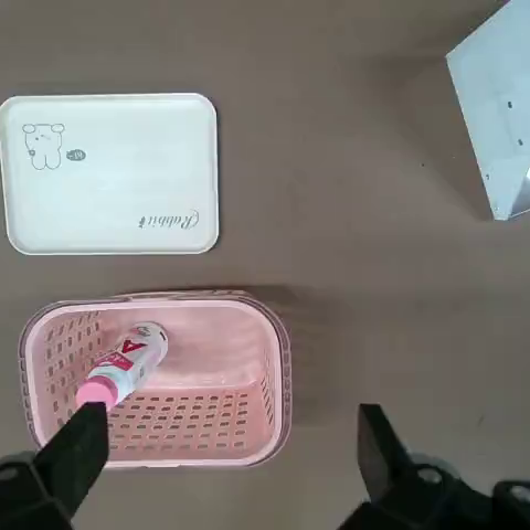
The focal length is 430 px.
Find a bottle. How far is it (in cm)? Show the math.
Location: (120, 367)
Opposite edges: (107, 353), (138, 385)
Size in the image = √((138 − 107)² + (385 − 353)²) = 45 px
Actual size ≈ 5.2 cm
Distance from the camera = focal length × actual size / size in the image = 430 × 5.2 / 45 = 49.7 cm
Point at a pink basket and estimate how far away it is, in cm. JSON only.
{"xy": [273, 364], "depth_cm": 47.8}
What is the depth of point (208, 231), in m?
0.615
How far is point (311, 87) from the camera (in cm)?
58.6
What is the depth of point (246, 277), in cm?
62.5
